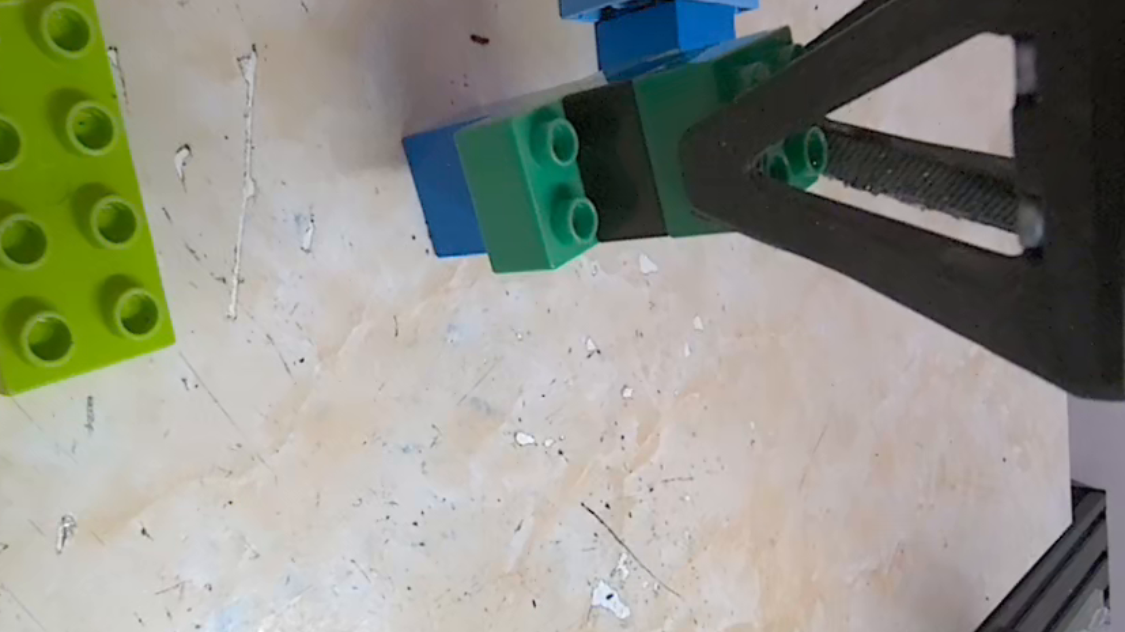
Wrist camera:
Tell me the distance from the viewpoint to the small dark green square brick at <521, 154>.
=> roughly 0.189 m
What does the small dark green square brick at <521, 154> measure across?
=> roughly 0.023 m
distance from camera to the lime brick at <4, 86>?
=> roughly 0.154 m
